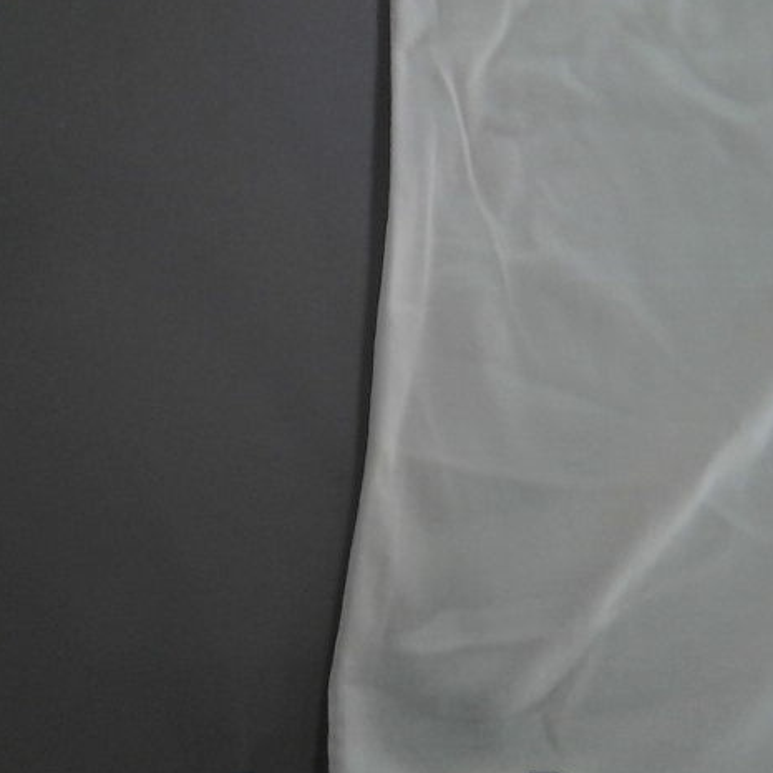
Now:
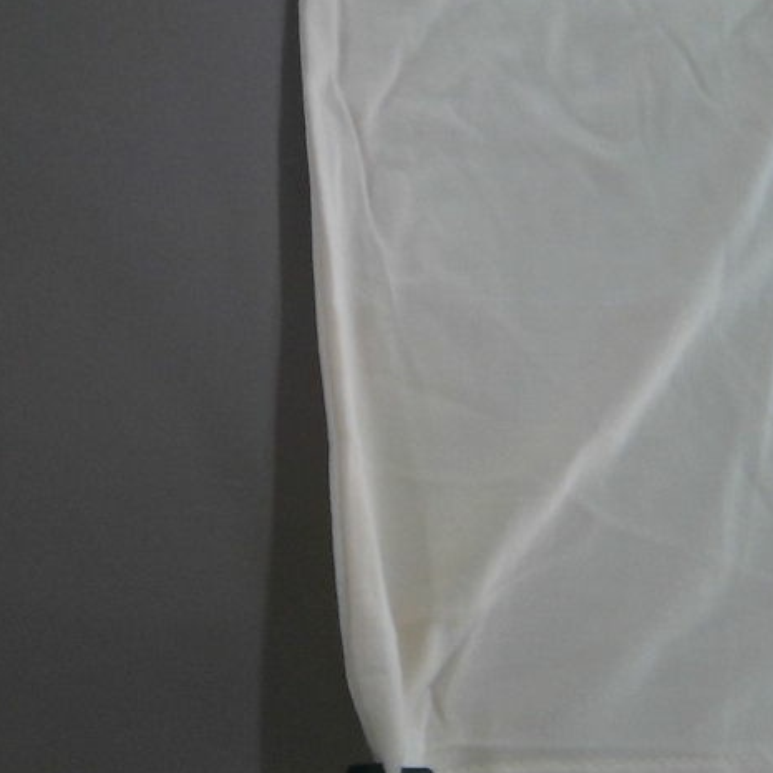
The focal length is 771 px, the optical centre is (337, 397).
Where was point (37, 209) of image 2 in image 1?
[114, 183]
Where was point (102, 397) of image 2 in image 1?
[183, 387]
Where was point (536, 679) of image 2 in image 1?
[668, 710]
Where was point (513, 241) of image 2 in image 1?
[636, 215]
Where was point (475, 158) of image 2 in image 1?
[593, 122]
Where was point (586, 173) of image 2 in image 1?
[717, 138]
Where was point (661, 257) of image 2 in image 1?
out of view
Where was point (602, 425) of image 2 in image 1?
[739, 422]
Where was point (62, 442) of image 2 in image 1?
[140, 435]
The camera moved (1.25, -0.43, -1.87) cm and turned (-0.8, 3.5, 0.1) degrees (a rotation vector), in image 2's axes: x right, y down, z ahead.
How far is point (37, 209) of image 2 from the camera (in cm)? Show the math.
In image 1: (114, 183)
Lens distortion: small
Corrected for the turn = (114, 183) rotated by (0.8, -3.5, -0.1) degrees = (61, 167)
Disparity in y = 167 - 209 = -42 px
Pixels from centre = 167 - 397 = -230 px
Depth = (focal length × move down - pixels from centre × move ahead) / disparity = (771 × (-0.43) - (-230) × (-1.87)) / (-42) = (-331.53 - 430.1) / (-42) = -761.63 / (-42) = 18.1 cm
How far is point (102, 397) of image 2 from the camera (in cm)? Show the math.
In image 1: (183, 387)
Lens distortion: small
Corrected for the turn = (183, 387) rotated by (0.8, -3.5, -0.1) degrees = (133, 376)
Disparity in x = 133 - 102 = 31 px
Pixels from centre = 133 - 337 = -204 px
Depth = (focal length × move right - pixels from centre × move ahead) / disparity = (771 × 1.25 - (-204) × (-1.87)) / 31 = (963.75 - 381.48) / 31 = 582.27 / 31 = 18.8 cm
